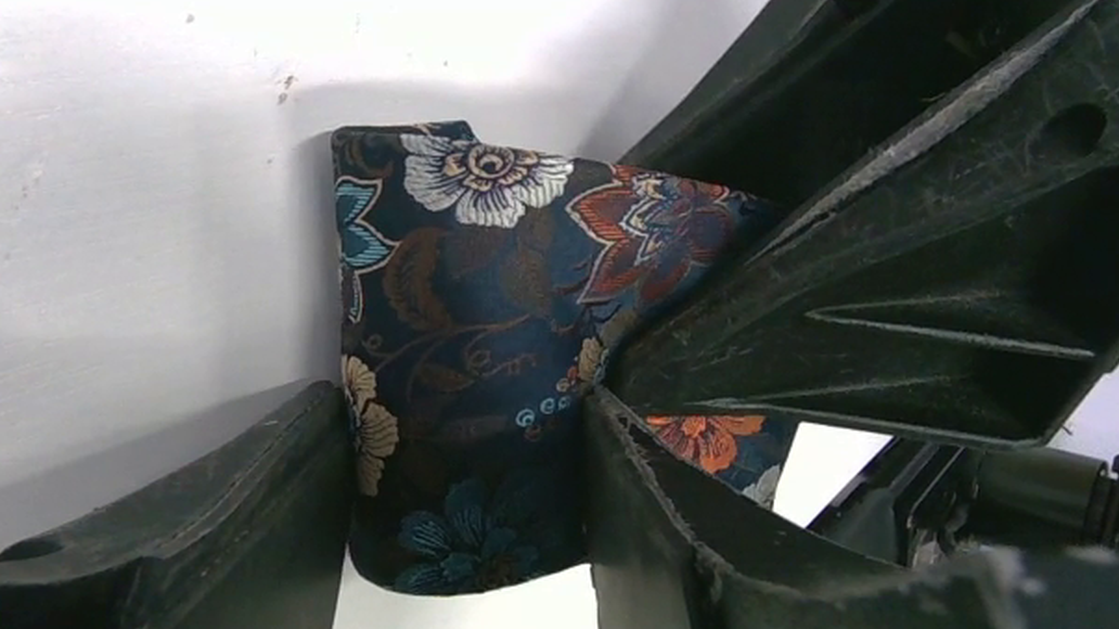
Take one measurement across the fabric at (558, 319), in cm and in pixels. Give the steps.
True span: about 7.0 cm
Endpoints: (552, 157), (569, 565)
Span in the image = sqrt((569 - 552)^2 + (565 - 157)^2) = 408 px
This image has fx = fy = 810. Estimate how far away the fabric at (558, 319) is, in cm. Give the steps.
Depth = focal length * true span / span in the image = 810 * 7.0 / 408 = 13.9 cm
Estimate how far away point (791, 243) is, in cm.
13.5
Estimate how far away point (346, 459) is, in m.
0.135
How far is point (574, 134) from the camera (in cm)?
19.2
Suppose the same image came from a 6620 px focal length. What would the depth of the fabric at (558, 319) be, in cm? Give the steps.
Depth = focal length * true span / span in the image = 6620 * 7.0 / 408 = 113.6 cm
